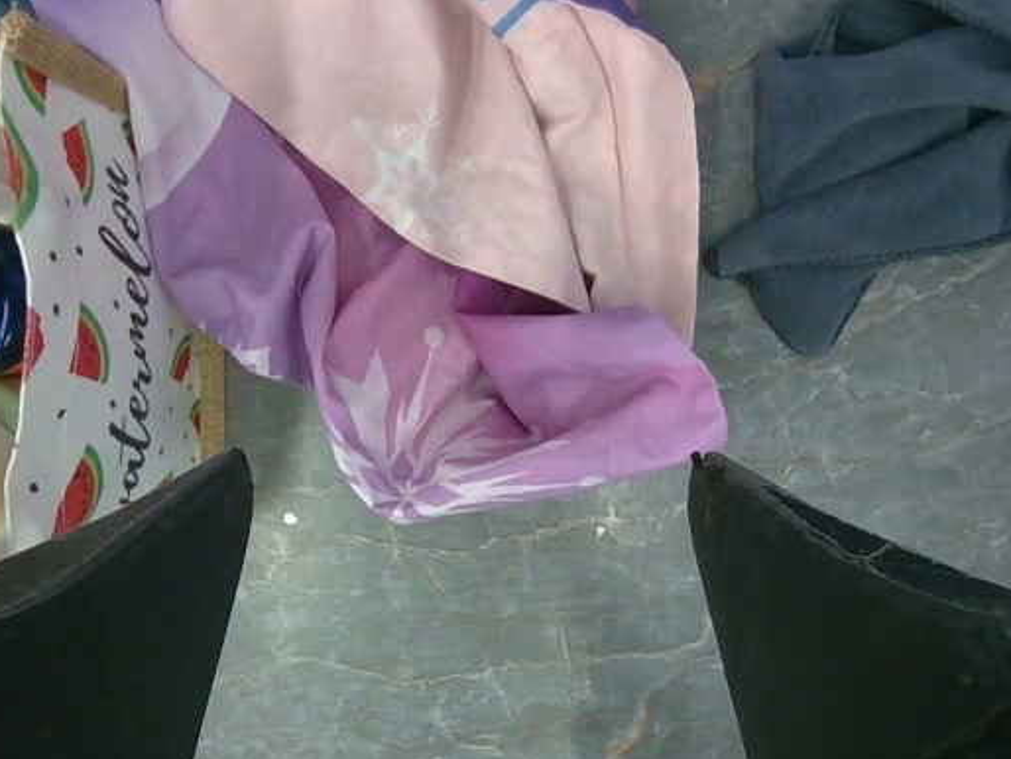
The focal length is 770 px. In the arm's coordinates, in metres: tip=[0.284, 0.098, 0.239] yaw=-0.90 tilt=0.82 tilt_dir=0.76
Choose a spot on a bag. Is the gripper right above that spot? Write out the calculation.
Bag: at (83, 313)
Going straight down, the gripper lands at: (508, 397)
Gap right in the image: about -0.142 m
Gap up in the image: about 0.035 m
Image right, in the arm's axes = (cos(yaw), sin(yaw)) = (cos(-0.90), sin(-0.90)) = (0.622, -0.783)
Image up, in the arm's axes = (-sin(yaw), cos(yaw)) = (0.783, 0.622)
Move = gap right * image right + gap up * image up = -0.142 * (0.622, -0.783) + 0.035 * (0.783, 0.622) = (-0.061, 0.133) m
New position = tip + move = (0.284, 0.098) + (-0.061, 0.133) = (0.223, 0.231) m
Distance to move = sqrt((-0.061)^2 + 0.133^2) = 0.146 m
Lined up (within 0.02 m)? 0.146 >= 0.02, so no
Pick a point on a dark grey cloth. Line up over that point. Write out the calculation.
Dark grey cloth: at (921, 116)
Going straight down, the gripper lands at: (508, 397)
Gap right in the image: about 0.181 m
Gap up in the image: about 0.125 m
Image right, in the arm's axes = (cos(yaw), sin(yaw)) = (cos(-0.90), sin(-0.90)) = (0.622, -0.783)
Image up, in the arm's axes = (-sin(yaw), cos(yaw)) = (0.783, 0.622)
Move = gap right * image right + gap up * image up = 0.181 * (0.622, -0.783) + 0.125 * (0.783, 0.622) = (0.210, -0.064) m
New position = tip + move = (0.284, 0.098) + (0.210, -0.064) = (0.494, 0.034) m
Distance to move = sqrt(0.210^2 + (-0.064)^2) = 0.220 m
Lined up already (within 0.02 m)? 0.220 >= 0.02, so no
